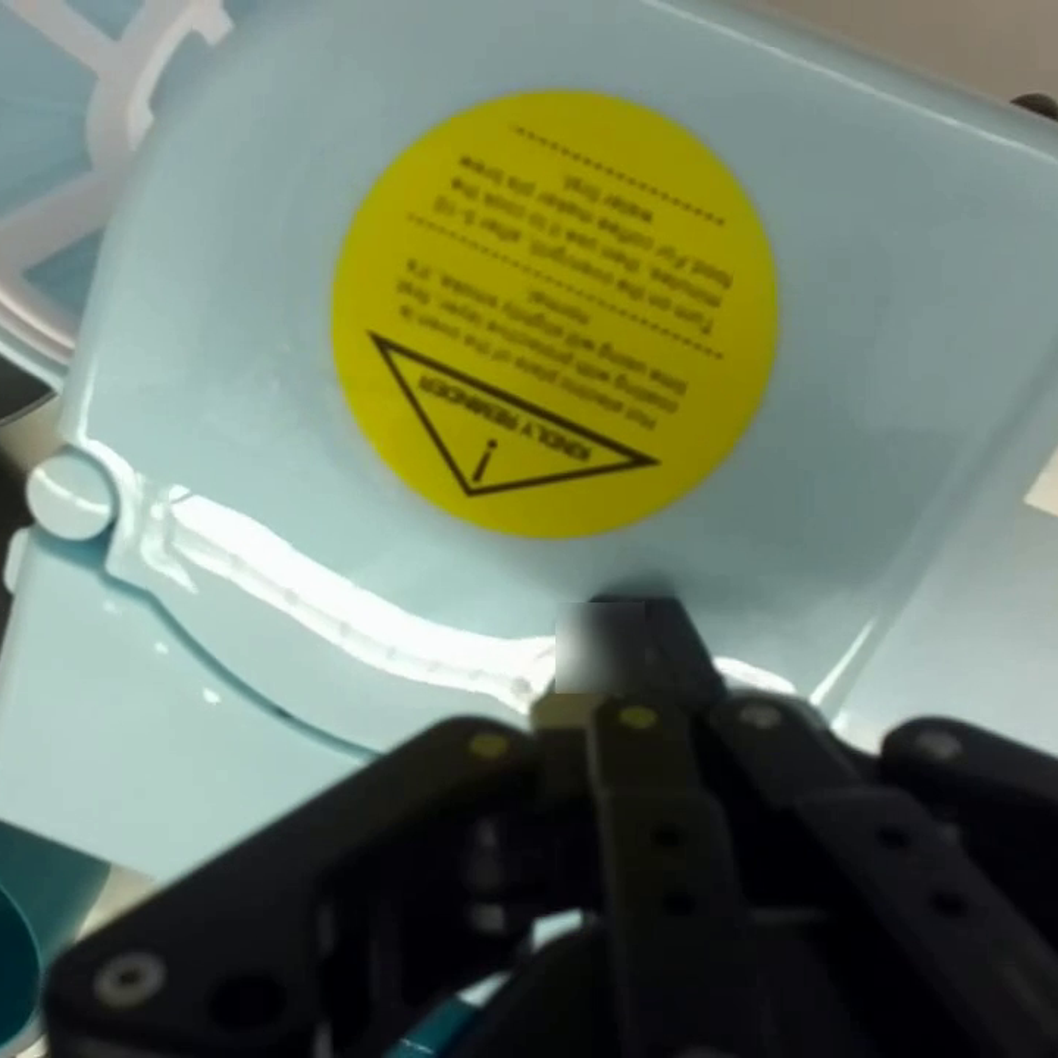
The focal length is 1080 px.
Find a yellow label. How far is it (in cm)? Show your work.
Location: (556, 315)
Edges: (553, 91), (553, 538)
Apparent span = 538 - 91 = 447 px
Physical span ≈ 6.5 cm
Distance = focal length · physical span / apparent span = 1080 · 6.5 / 447 = 15.7 cm
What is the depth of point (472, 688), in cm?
18.3
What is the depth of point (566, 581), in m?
0.172
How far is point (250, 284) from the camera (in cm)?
16.0
